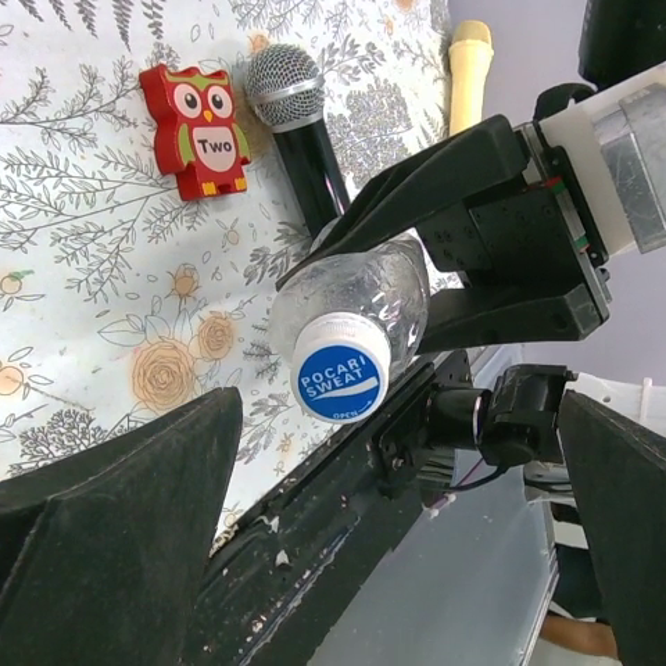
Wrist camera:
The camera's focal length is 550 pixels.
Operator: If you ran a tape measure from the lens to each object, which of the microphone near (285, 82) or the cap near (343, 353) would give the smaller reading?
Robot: The cap
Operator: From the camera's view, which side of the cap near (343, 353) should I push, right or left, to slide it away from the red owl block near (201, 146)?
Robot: Left
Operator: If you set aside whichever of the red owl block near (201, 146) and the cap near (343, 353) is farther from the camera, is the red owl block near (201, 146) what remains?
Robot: No
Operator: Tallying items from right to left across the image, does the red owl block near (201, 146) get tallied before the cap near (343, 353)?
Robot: No
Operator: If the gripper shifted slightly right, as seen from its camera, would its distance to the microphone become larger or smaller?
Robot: Larger
